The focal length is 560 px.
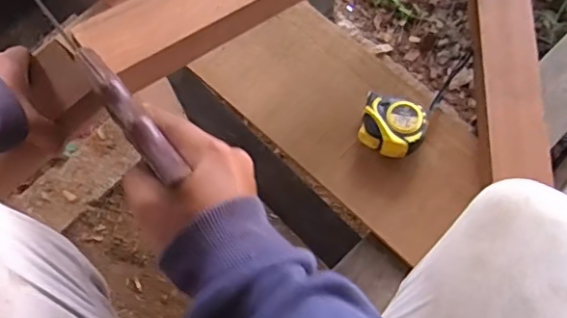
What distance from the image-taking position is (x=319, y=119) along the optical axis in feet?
2.445

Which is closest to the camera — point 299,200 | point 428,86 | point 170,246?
point 170,246

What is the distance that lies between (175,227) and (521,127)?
47.6 centimetres

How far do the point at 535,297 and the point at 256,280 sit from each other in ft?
0.633

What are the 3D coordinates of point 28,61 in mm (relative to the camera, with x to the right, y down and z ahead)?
(-232, -89, 514)

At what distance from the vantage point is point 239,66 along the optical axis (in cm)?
77.0

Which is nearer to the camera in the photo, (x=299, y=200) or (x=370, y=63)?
(x=370, y=63)

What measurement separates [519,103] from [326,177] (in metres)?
0.250

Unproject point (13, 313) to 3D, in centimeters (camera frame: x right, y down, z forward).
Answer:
(-16.6, 9.5, 34.7)

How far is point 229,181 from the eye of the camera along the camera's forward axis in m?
0.366

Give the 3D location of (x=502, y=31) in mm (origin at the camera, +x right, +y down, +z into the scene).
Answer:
(284, -166, 731)

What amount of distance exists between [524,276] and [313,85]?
0.433 meters

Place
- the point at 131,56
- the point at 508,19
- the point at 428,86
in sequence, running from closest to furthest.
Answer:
1. the point at 131,56
2. the point at 508,19
3. the point at 428,86

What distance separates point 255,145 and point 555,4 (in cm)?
137.8

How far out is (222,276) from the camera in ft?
1.093

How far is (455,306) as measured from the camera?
398mm

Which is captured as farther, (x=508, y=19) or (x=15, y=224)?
(x=508, y=19)

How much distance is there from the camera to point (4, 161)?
50.4cm

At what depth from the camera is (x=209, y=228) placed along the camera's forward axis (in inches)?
13.71

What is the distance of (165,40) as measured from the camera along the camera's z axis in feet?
1.779

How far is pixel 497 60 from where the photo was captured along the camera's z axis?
0.716 m

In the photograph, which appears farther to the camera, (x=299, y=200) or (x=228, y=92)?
(x=299, y=200)

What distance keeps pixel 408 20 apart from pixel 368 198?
129.4cm
